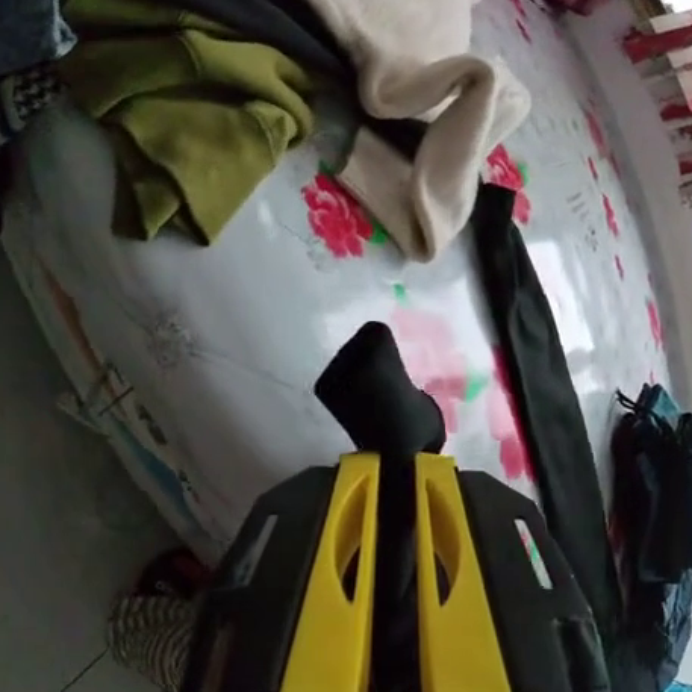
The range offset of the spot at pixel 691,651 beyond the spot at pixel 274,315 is 78 cm.
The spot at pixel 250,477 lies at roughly 30 cm from the camera.
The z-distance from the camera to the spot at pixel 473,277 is 51 cm.
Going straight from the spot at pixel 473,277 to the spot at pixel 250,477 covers 36 cm.
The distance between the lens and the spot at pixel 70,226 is 28 cm.
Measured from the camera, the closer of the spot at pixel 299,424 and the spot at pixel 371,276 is the spot at pixel 299,424.
